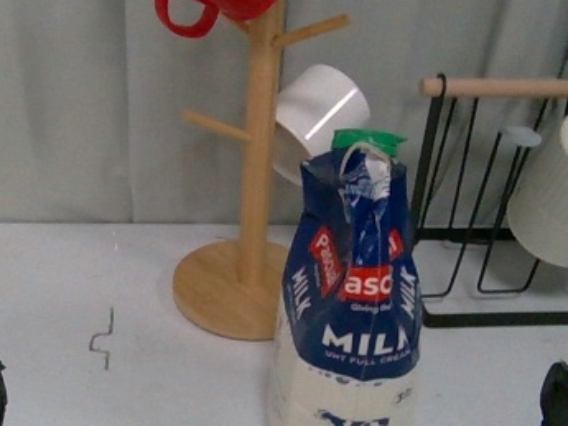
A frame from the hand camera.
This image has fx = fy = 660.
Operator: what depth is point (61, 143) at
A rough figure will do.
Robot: 55 centimetres
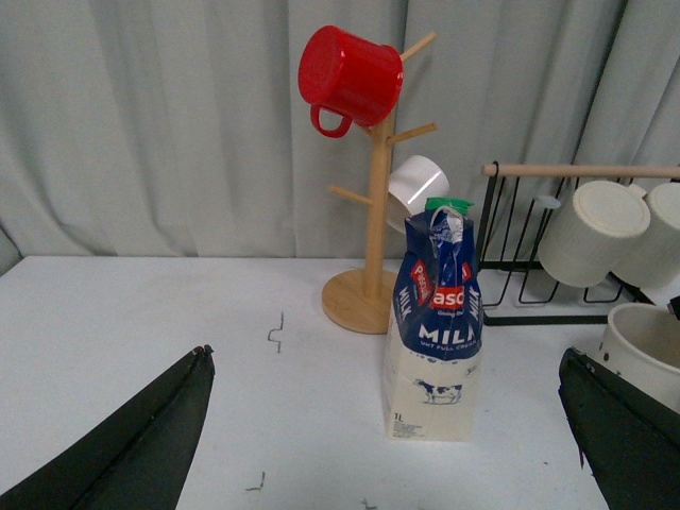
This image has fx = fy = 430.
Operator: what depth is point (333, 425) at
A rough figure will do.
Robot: 39 centimetres
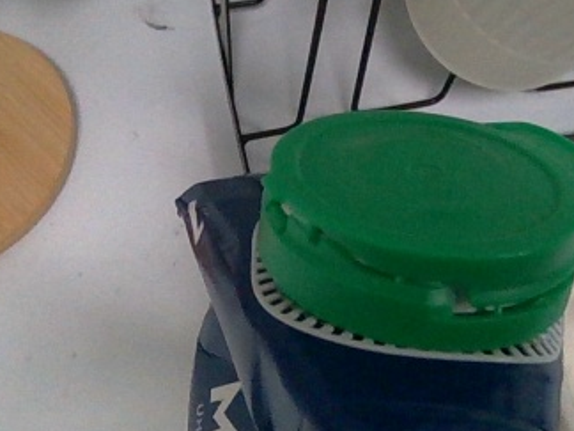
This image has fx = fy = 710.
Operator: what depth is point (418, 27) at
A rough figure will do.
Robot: 25 centimetres
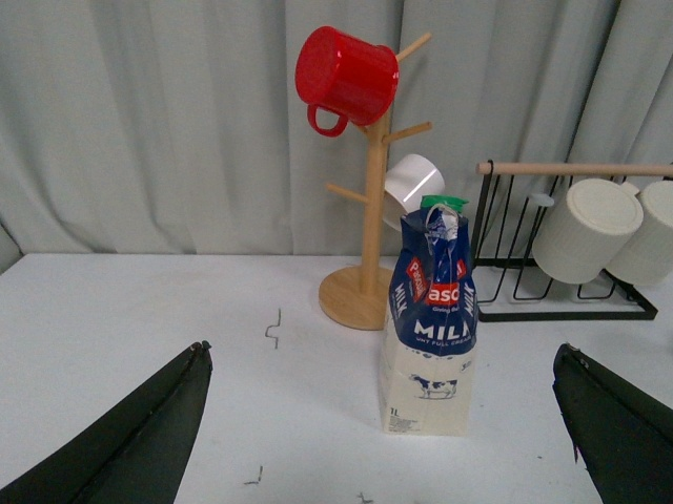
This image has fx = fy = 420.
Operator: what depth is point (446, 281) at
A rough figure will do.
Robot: 28 centimetres
